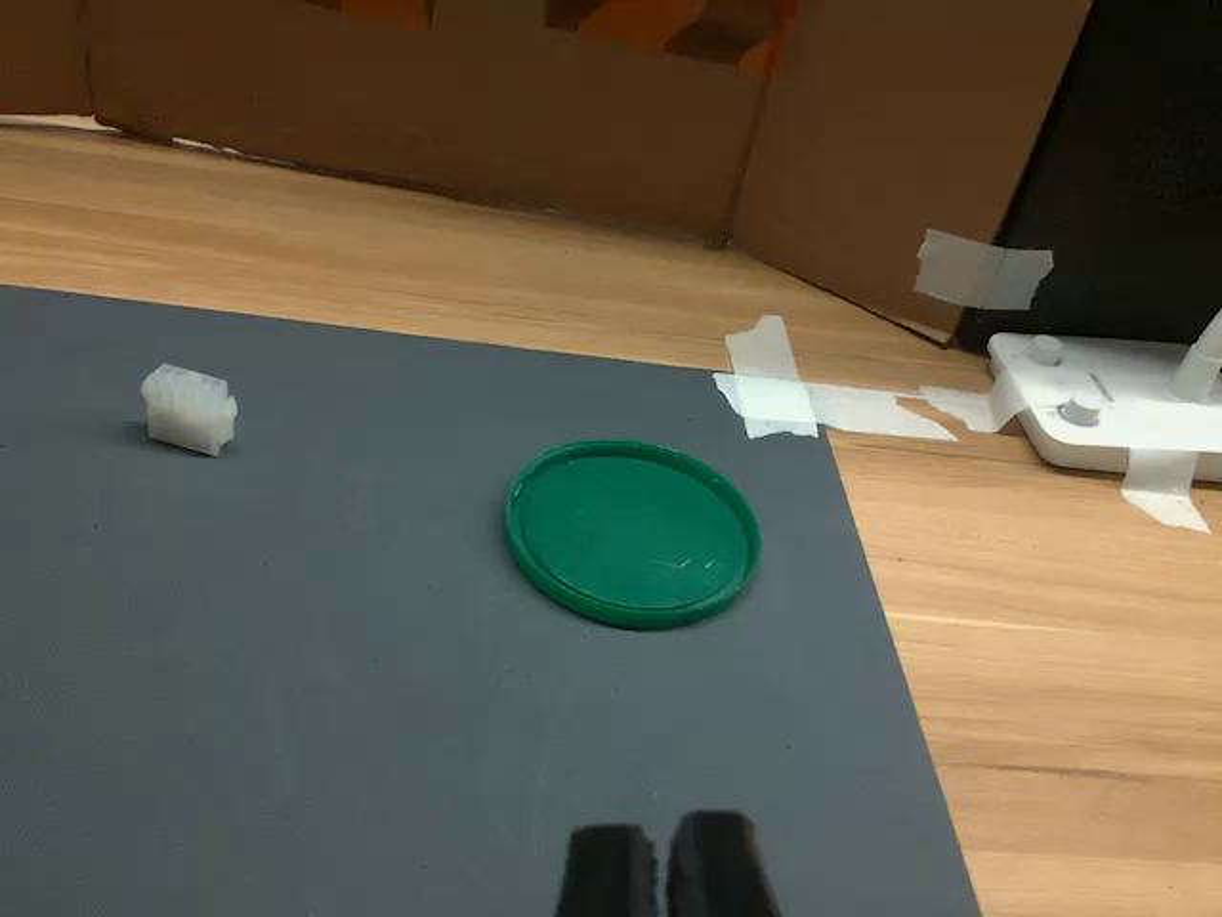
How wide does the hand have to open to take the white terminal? Around 3.0 centimetres, I'd say.
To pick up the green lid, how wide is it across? About 8.9 centimetres, judging by the image.
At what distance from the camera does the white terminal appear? That's 38.4 centimetres.
